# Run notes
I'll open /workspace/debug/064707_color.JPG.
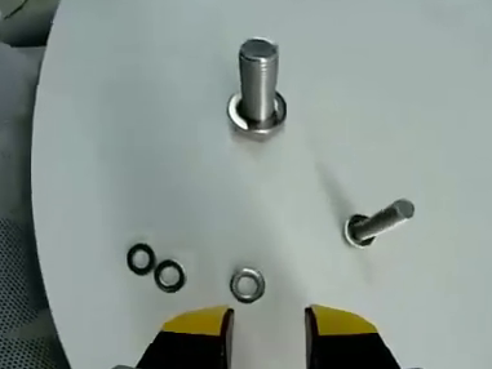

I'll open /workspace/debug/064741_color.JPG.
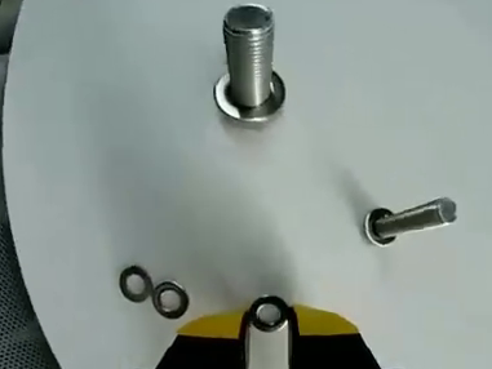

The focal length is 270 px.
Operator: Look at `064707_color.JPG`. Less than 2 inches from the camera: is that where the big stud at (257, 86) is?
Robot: No.
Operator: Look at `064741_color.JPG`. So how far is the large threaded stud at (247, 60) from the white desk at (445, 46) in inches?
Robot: Close to 7.5 inches.
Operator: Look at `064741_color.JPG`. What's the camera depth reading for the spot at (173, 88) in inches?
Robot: Roughly 6.2 inches.
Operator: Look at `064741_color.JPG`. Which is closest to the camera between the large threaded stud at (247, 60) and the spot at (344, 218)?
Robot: The large threaded stud at (247, 60), it seems.
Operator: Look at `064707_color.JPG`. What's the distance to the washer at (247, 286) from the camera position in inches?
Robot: Roughly 5.7 inches.
